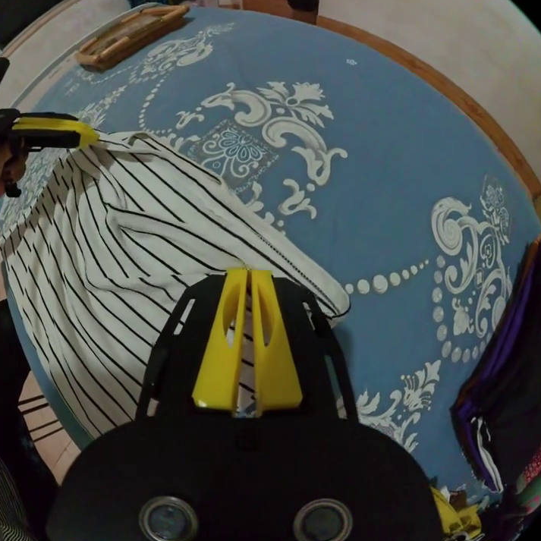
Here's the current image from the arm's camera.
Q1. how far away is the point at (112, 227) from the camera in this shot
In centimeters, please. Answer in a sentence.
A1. The point at (112, 227) appears at a camera distance of 33.5cm.

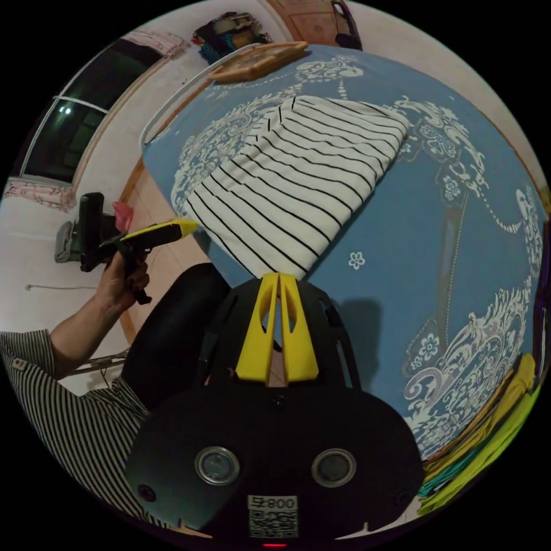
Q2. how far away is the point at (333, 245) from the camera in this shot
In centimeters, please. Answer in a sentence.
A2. The point at (333, 245) appears at a camera distance of 30.2cm.

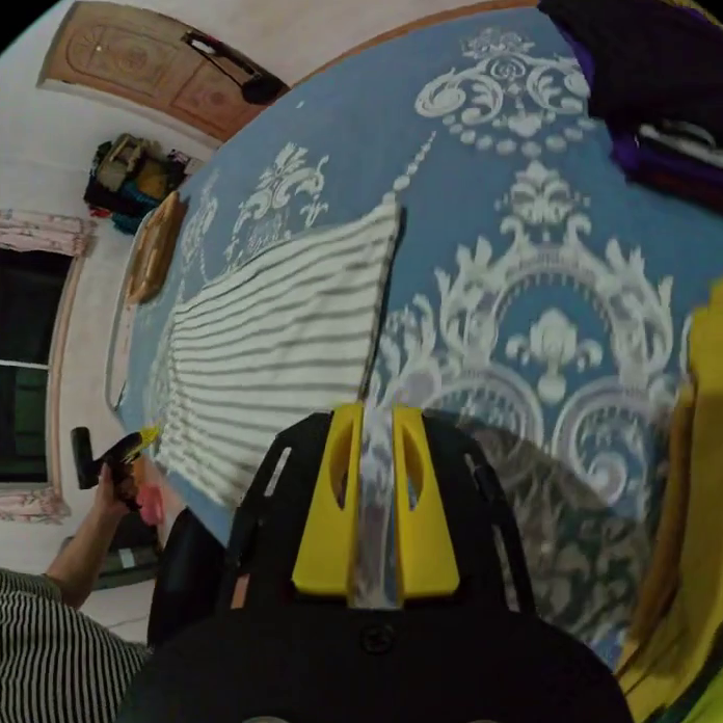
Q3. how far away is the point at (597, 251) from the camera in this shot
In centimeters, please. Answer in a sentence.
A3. The point at (597, 251) appears at a camera distance of 23.9cm.

